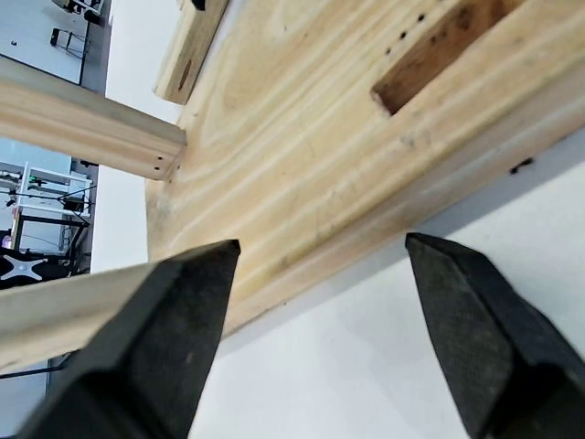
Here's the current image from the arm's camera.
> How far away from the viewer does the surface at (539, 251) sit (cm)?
7.9
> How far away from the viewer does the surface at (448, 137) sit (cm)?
7.2
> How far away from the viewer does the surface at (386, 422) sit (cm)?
10.0
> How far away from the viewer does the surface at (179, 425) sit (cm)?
6.2
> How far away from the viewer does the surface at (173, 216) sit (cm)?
19.2
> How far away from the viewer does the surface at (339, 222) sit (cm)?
9.3
